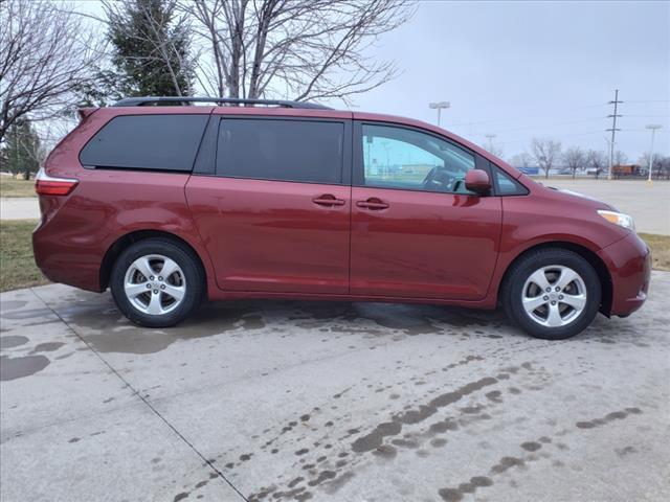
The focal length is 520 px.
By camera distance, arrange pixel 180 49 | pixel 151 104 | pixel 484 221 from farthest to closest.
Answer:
pixel 180 49 → pixel 151 104 → pixel 484 221

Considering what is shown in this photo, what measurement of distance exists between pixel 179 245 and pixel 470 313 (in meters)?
2.63

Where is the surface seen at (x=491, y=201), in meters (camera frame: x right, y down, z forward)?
(1.19, -0.38, 3.91)

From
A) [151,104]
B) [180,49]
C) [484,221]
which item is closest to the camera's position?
[484,221]

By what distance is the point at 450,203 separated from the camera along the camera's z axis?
3906 millimetres

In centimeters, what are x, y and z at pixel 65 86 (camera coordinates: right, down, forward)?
(-462, -282, 883)

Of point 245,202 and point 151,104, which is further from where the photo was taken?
point 151,104

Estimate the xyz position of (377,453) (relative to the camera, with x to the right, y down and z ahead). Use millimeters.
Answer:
(199, 951, 2418)

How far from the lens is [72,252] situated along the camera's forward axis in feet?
13.6

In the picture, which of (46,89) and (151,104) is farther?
(46,89)

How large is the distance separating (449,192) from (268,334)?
181cm

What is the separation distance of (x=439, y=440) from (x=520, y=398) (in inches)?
27.8

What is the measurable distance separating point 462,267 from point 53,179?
3.29 meters

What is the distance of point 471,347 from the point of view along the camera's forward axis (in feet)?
12.4

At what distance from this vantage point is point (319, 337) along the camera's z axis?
159 inches

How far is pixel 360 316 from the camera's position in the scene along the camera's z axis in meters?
4.63

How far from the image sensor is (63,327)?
14.2 feet

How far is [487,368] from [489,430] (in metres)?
0.82

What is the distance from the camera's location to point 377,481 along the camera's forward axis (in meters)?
2.21

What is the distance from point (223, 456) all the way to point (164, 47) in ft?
21.3

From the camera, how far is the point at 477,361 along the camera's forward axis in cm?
352

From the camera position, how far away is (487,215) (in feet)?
12.7
